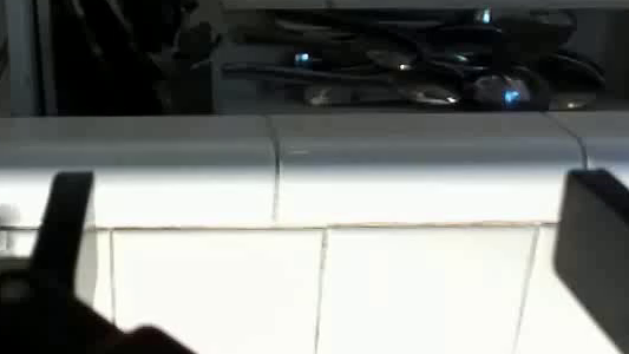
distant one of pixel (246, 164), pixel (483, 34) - Pixel (483, 34).
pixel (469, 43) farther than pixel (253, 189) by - 16 cm.
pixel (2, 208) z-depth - 43 cm.
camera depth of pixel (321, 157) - 45 cm.
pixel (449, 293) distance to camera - 49 cm.
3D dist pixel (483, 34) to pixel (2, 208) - 33 cm.
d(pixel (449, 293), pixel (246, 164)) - 13 cm.
